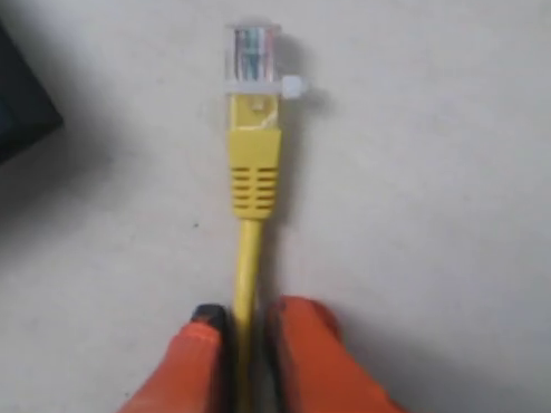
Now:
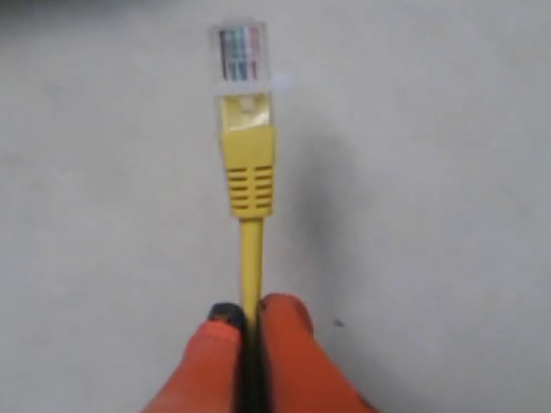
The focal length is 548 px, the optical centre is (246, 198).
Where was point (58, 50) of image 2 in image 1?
[15, 292]
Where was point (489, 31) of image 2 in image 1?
[490, 110]
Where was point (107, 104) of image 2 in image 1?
[83, 331]
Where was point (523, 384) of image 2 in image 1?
out of view
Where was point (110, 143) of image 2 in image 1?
[100, 370]
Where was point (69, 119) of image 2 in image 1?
[50, 359]
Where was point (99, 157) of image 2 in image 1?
[94, 389]
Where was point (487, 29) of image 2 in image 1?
[488, 108]
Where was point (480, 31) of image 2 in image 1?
[479, 114]
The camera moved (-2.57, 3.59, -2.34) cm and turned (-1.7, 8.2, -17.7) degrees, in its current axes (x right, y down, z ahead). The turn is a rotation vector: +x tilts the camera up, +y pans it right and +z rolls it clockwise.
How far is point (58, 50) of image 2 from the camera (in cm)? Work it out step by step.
In image 1: (15, 292)
Lens distortion: small
Without the rotation = (15, 292) rotated by (1.7, -8.2, 17.7) degrees = (-99, 189)
Shift in x = -99 - 58 = -157 px
Pixels from centre = -99 - 246 = -345 px
Depth = (focal length * move right - pixels from centre * move ahead) / shift = (548 * (-2.57) - (-345) * (-2.34)) / (-157) = (-1408.36 - 807.3) / (-157) = -2215.66 / (-157) = 14.1 cm
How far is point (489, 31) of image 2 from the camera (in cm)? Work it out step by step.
In image 1: (490, 110)
Lens distortion: small
Without the rotation = (490, 110) rotated by (1.7, -8.2, 17.7) degrees = (419, 162)
Shift in y = 162 - 31 = 131 px
Pixels from centre = 162 - 198 = -36 px
Depth = (focal length * move down - pixels from centre * move ahead) / shift = (548 * 3.59 - (-36) * (-2.34)) / 131 = (1967.32 - 84.24) / 131 = 1883.08 / 131 = 14.4 cm
